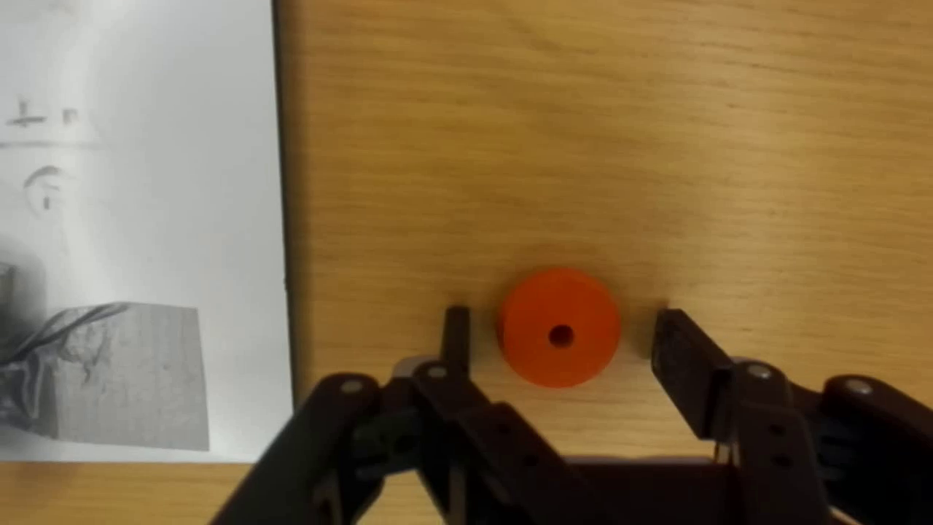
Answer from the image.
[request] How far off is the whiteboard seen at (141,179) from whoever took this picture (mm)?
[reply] It's about 144 mm away.
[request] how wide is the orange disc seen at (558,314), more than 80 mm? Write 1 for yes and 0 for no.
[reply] 0
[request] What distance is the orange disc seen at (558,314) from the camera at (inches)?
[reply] The camera is 6.1 in from the orange disc seen at (558,314).
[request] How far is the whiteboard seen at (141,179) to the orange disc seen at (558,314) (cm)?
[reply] roughly 12.0 cm
